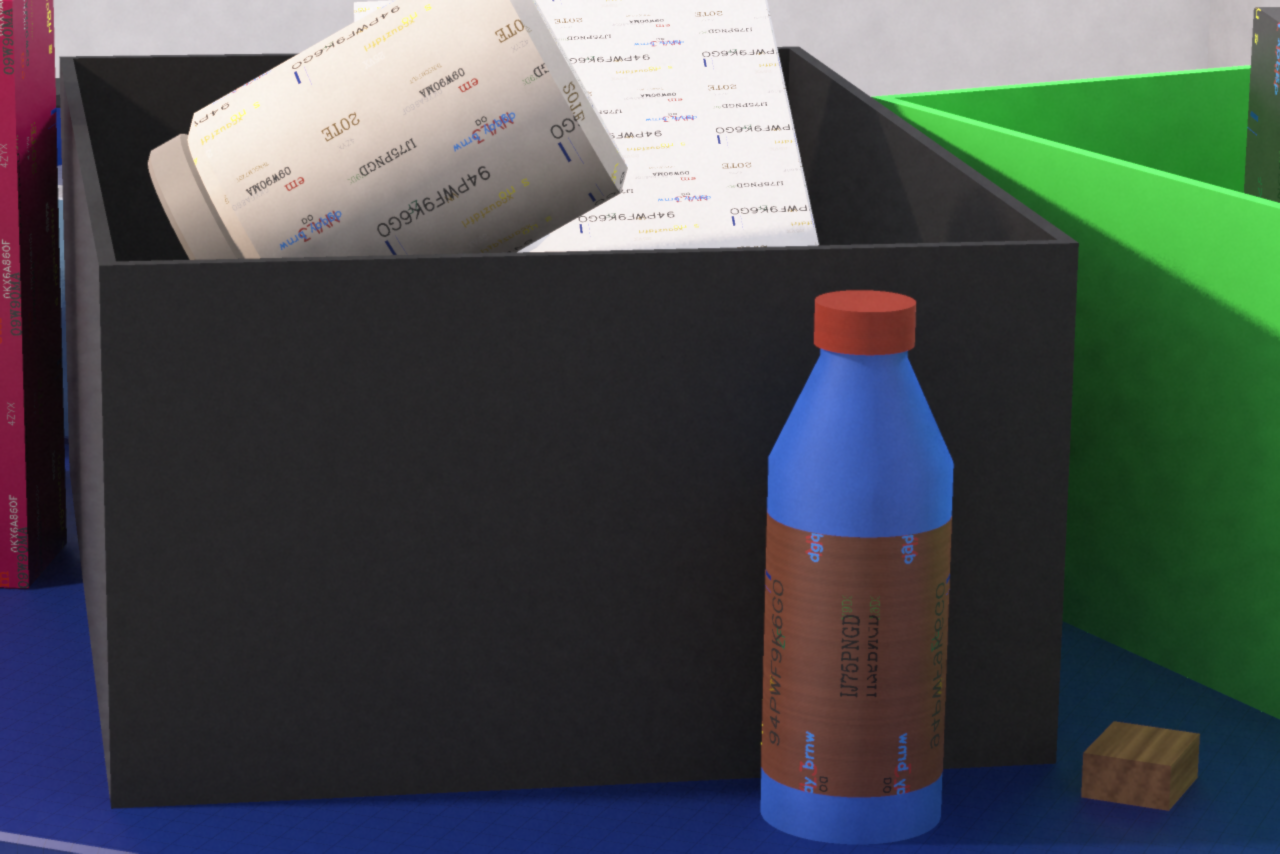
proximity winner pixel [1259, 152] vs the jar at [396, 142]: the jar at [396, 142]
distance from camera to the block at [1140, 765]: 116.8 centimetres
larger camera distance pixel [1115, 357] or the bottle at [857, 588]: pixel [1115, 357]
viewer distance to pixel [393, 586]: 115.5 centimetres
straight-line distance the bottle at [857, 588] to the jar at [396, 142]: 20.0 centimetres
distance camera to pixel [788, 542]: 112.3 centimetres
